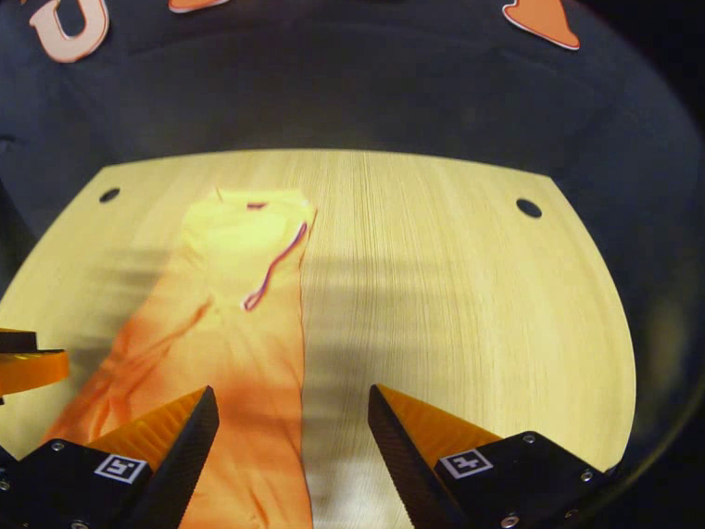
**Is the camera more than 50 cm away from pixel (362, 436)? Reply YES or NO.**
NO.

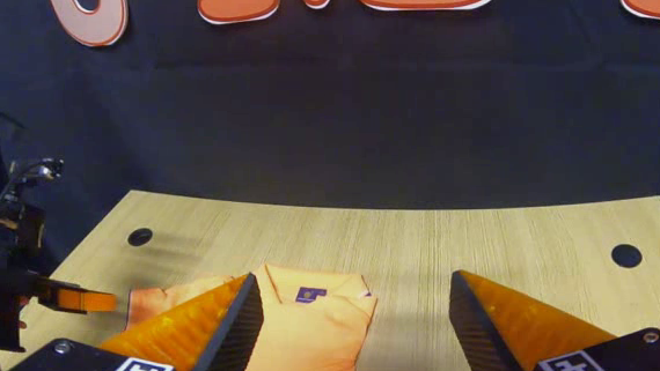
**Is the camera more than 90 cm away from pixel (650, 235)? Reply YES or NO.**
NO.

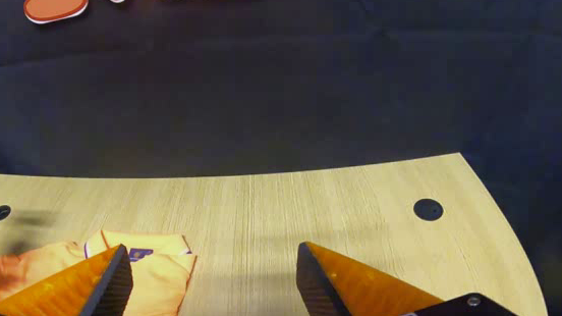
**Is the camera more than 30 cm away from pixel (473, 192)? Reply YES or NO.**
YES.

